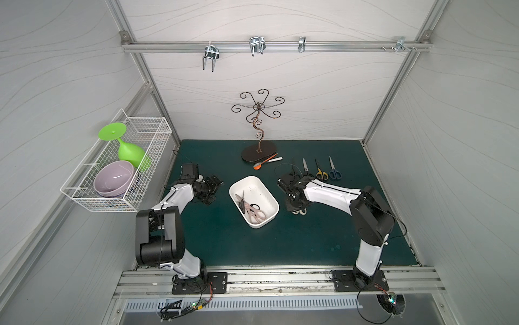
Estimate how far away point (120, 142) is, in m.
0.625
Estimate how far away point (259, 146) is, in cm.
114.0
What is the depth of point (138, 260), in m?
0.447
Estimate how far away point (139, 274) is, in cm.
78.7
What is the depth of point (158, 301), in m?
0.721
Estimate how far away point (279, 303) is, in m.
0.718
